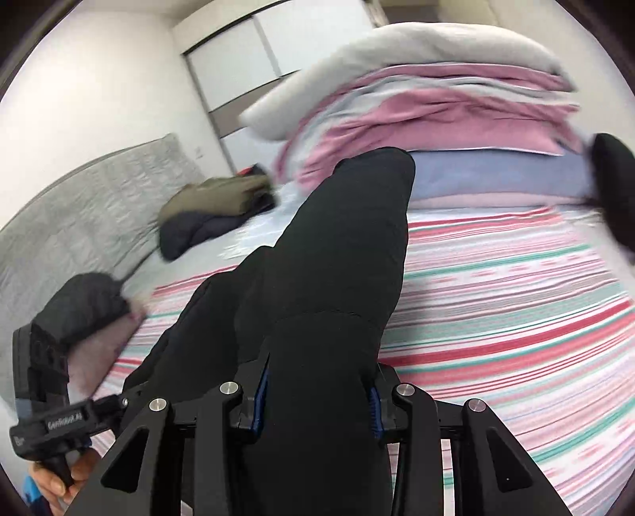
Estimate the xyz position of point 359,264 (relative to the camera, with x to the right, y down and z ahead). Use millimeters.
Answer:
(23, -7, 134)

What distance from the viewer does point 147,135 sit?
1.120 m

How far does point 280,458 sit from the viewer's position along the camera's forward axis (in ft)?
0.196

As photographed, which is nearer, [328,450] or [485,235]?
[328,450]

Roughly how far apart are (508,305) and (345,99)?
556mm

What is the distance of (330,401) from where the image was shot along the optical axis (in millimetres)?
77

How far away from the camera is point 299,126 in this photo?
0.579 meters

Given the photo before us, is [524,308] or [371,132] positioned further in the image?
[371,132]

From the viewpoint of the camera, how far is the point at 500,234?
40.2cm

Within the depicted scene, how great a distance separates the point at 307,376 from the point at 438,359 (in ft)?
0.804

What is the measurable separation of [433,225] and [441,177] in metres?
0.118

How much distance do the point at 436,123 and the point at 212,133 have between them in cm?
209.9

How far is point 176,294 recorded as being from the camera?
2.094ft

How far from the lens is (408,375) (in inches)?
10.36

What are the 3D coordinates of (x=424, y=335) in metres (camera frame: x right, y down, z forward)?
(0.142, 0.078, 0.299)

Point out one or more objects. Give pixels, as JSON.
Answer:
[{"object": "white wall", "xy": [99, 79]}, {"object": "grey quilted headboard", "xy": [79, 206]}]

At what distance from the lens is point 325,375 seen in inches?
3.40

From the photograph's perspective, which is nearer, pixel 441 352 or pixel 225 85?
pixel 441 352
